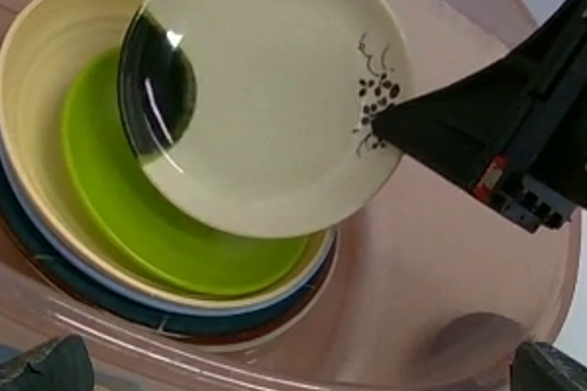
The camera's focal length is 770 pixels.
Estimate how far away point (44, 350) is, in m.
0.135
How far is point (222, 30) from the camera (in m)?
0.395
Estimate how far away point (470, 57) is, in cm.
48.7
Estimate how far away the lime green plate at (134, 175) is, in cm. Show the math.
True size ≈ 13.2 cm
Edges: (65, 102), (257, 290)
Size in the image = √((257 − 65)² + (290 − 102)²) = 269 px
Depth = focal length × true size / size in the image = 770 × 13.2 / 269 = 37.8 cm
